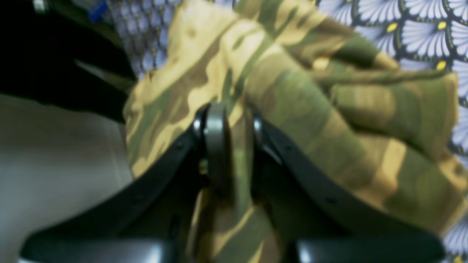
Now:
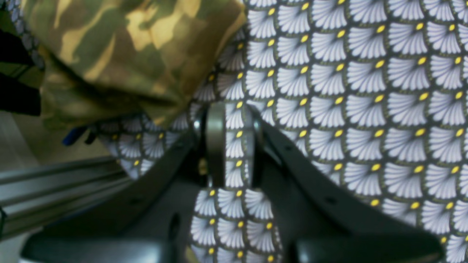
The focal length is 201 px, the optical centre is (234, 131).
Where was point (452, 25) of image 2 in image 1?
out of view
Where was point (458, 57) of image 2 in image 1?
out of view
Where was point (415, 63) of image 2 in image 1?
out of view
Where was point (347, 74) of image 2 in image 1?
out of view
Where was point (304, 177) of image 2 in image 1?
on the gripper
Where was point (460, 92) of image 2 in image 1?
out of view
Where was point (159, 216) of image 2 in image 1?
on the gripper
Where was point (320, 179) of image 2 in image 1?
on the gripper
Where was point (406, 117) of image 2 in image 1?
out of view
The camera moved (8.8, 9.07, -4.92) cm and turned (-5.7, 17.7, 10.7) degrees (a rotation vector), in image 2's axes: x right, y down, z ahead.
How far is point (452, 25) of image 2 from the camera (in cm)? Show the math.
In image 1: out of view, so can't triangulate
Depth ≈ 14.1 cm
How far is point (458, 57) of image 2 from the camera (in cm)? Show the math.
In image 1: out of view, so can't triangulate
Depth ≈ 14.0 cm
